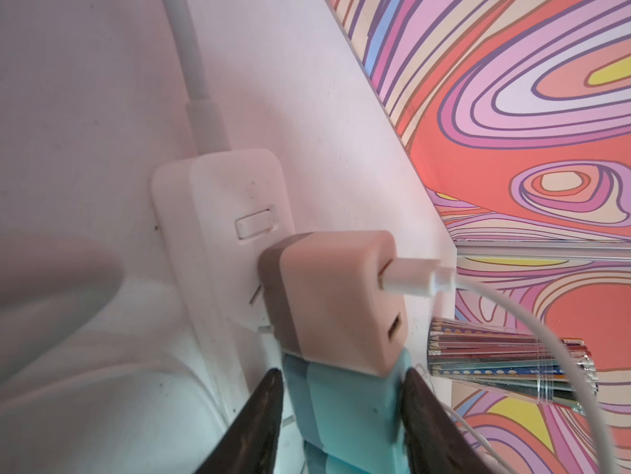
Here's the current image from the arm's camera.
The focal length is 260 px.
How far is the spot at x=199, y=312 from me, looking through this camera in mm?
100
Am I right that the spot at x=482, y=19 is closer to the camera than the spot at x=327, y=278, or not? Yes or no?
no
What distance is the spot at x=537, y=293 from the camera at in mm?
559
